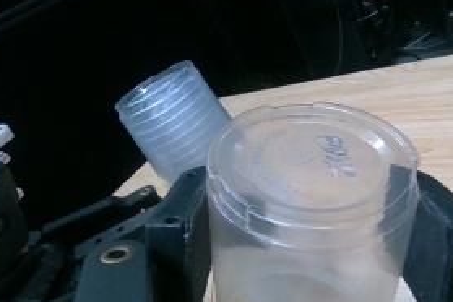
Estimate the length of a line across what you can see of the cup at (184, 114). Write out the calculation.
Actual size ≈ 4.9 cm
Edges: (138, 147), (213, 95)
Size in the image = sqrt((213 - 138)^2 + (147 - 95)^2) = 91 px
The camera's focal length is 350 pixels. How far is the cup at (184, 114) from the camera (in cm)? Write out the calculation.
Depth = focal length * actual size / size in the image = 350 * 4.9 / 91 = 18.8 cm
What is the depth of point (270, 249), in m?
0.071
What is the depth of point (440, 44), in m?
1.763
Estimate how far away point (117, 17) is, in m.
1.141
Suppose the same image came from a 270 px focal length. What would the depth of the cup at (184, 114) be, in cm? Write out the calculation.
Depth = focal length * actual size / size in the image = 270 * 4.9 / 91 = 14.5 cm
